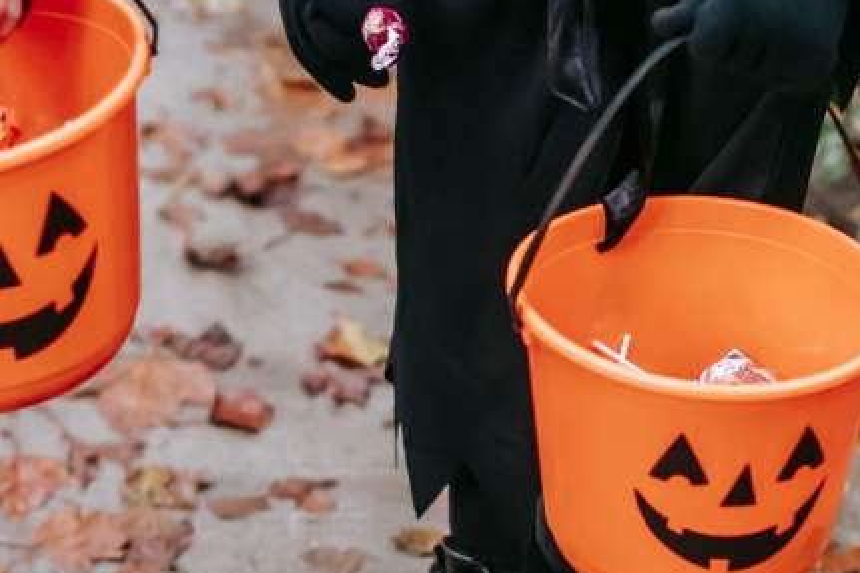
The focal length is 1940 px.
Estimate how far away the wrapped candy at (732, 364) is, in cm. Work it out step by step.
Edge pixels: (698, 378), (775, 376)
Physical size: about 8.8 cm
Size in pixels = sqrt((775 - 698)^2 + (378 - 376)^2) = 77 px
Depth = focal length * physical size / size in pixels = 1940 * 8.8 / 77 = 221.7 cm
